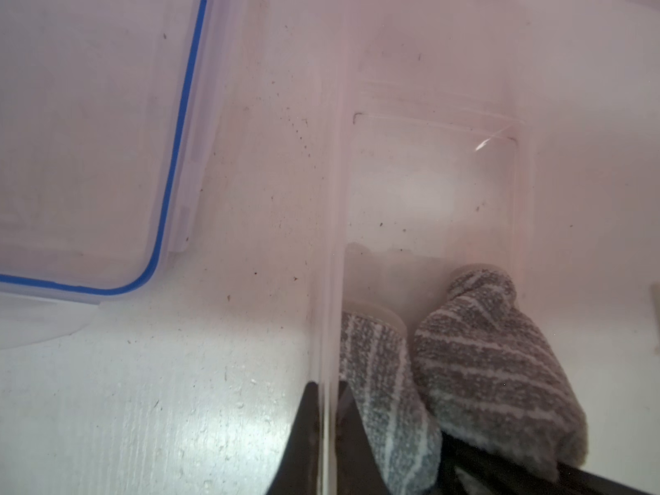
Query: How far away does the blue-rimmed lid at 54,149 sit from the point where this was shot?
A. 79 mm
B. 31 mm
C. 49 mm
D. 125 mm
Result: D.
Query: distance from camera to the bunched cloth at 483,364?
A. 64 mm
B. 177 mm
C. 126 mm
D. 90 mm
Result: C.
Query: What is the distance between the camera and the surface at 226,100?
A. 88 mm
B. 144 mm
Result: B.
